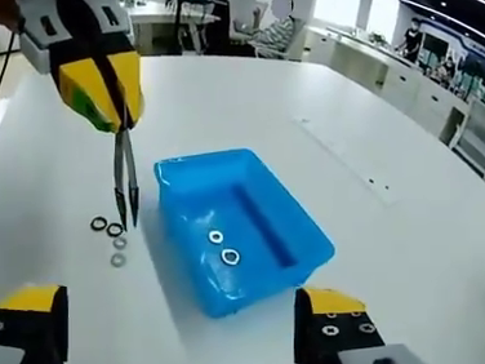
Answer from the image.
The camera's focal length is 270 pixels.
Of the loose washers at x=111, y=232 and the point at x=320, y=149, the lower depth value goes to the loose washers at x=111, y=232.
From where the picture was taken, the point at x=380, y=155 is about 21.1 inches away.
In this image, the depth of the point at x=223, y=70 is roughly 29.6 inches.
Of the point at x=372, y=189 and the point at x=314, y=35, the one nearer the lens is the point at x=372, y=189.
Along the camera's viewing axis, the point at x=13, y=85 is 74.9 inches out.
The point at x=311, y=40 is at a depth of 120.9 inches.
